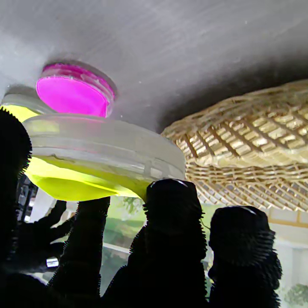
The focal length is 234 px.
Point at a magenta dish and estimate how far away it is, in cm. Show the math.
Location: (74, 91)
Endpoints: (36, 84), (113, 95)
Size in pixels = √((113 − 36)² + (95 − 84)²) = 78 px
Physical size ≈ 8.7 cm
Distance = focal length × physical size ÷ size in pixels = 234 × 8.7 ÷ 78 = 26.1 cm
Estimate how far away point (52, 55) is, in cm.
23.5
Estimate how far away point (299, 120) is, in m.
0.171
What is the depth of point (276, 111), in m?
0.182
